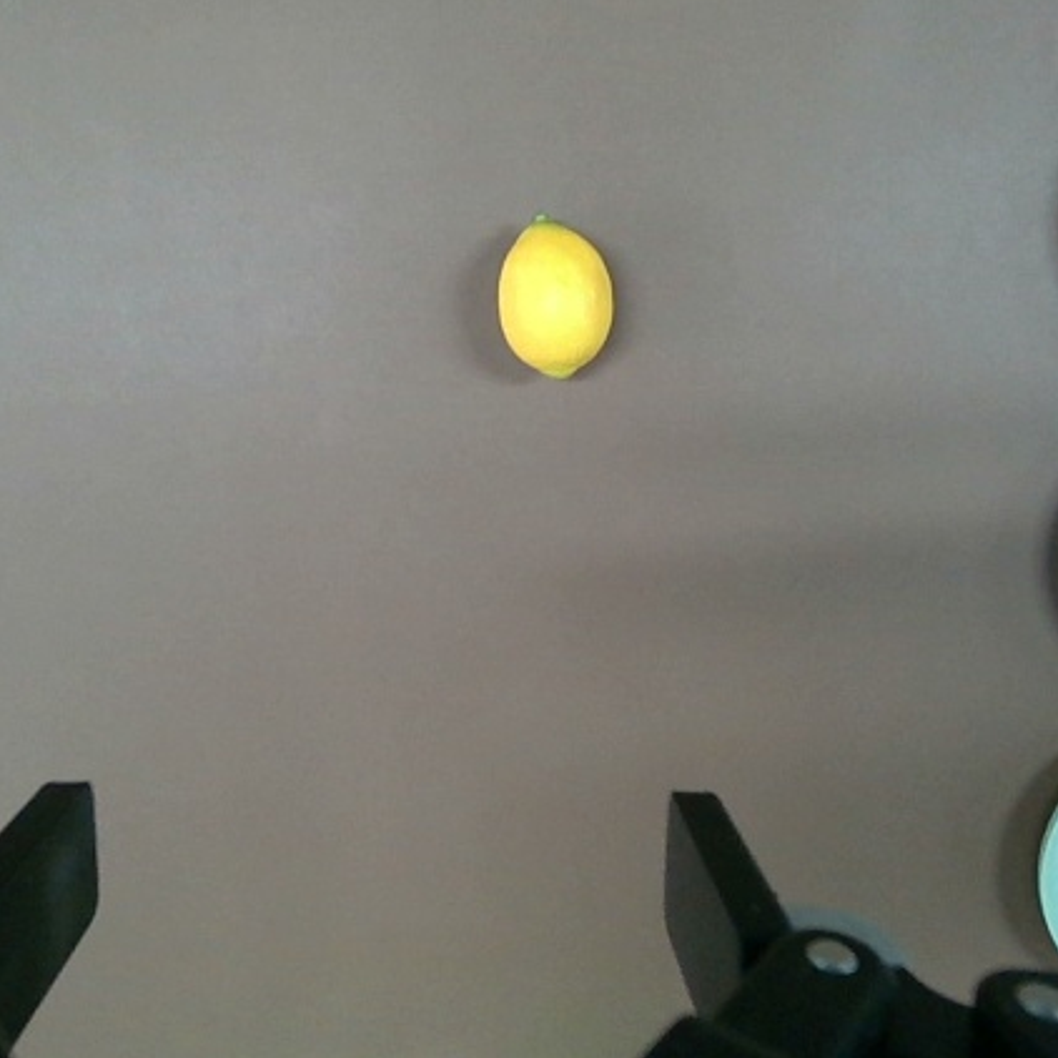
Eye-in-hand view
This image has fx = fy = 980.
1. Teleop here, how wide is the lemon so I can set the jaws? Round it.
0.07 meters.
2. From the camera, how far is the lemon? Round it.
0.55 meters.
